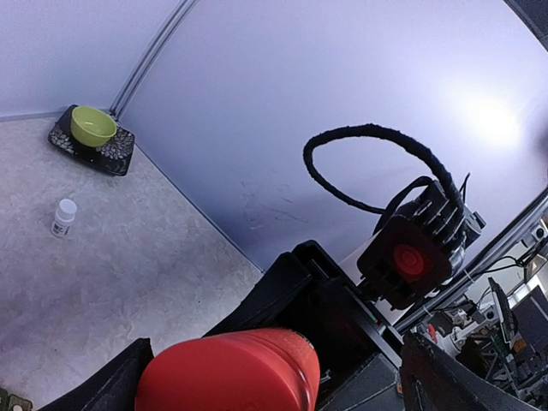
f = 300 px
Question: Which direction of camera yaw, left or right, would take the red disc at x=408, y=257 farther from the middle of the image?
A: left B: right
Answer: A

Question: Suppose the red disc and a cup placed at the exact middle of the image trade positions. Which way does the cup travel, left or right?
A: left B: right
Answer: B

